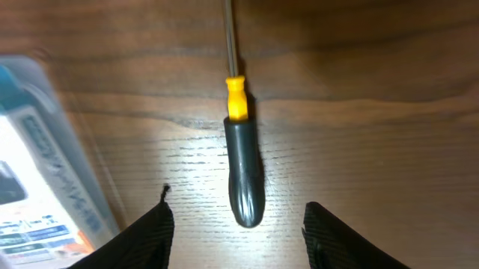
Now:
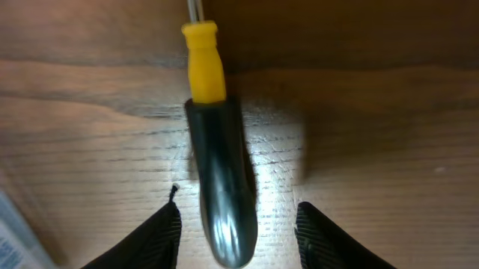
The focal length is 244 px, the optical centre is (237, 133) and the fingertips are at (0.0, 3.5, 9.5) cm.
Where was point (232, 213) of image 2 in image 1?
[250, 190]
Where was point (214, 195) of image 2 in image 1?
[238, 180]
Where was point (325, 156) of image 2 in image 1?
[308, 153]
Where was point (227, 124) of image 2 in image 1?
[249, 133]
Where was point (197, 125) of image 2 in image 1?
[230, 134]
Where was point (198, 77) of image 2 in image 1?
[233, 107]
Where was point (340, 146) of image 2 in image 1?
[317, 147]
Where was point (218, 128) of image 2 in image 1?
[243, 136]
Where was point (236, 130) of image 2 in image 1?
[253, 138]
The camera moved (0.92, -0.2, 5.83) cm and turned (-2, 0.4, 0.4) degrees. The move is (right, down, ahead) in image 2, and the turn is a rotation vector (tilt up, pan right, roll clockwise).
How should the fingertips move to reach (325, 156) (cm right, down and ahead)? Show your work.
Same point in image 1: (308, 153)
Lens distortion: small
Without the rotation = (308, 153) rotated by (2, -0.4, -0.4) degrees = (306, 144)
Parallax in x = 306 − 325 = -19 px
Pixels from centre = 306 − 237 = 69 px
Depth = (focal length × move right − pixels from centre × move ahead) ÷ parallax = (244 × 0.92 − 69 × 5.83) ÷ (-19) = (224.48 − 402.27) ÷ (-19) = -177.79 ÷ (-19) = 9.4 cm
Right of the camera = (x − centre x) × depth ÷ focal length = (325 − 237) × 9.4 ÷ 244 = 3.4 cm
Down from the camera = (y − centre y) × depth ÷ focal length = (156 − 133) × 9.4 ÷ 244 = 0.9 cm
From the fingertips = (right, down, depth) − fingertips = (3.4, 0.9, 9.4) − (0.0, 3.5, 9.5) = (3.4, -2.6, -0.1) cm
If I closed now, would that point be between the fingertips? no
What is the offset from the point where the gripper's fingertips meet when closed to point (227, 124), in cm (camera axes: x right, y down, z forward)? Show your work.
Same point in image 1: (249, 133)
Lens distortion: small
Without the rotation = (249, 133) rotated by (2, -0.4, -0.4) degrees = (247, 124)
Parallax in x = 247 − 227 = 20 px
Pixels from centre = 247 − 237 = 10 px
Depth = (focal length × move right − pixels from centre × move ahead) ÷ parallax = (244 × 0.92 − 10 × 5.83) ÷ 20 = (224.48 − 58.3) ÷ 20 = 166.18 ÷ 20 = 8.3 cm
Right of the camera = (x − centre x) × depth ÷ focal length = (227 − 237) × 8.3 ÷ 244 = -0.3 cm
Down from the camera = (y − centre y) × depth ÷ focal length = (124 − 133) × 8.3 ÷ 244 = -0.3 cm
From the fingertips = (right, down, depth) − fingertips = (-0.3, -0.3, 8.3) − (0.0, 3.5, 9.5) = (-0.3, -3.8, -1.2) cm
If I closed now, would that point be between the fingertips? no
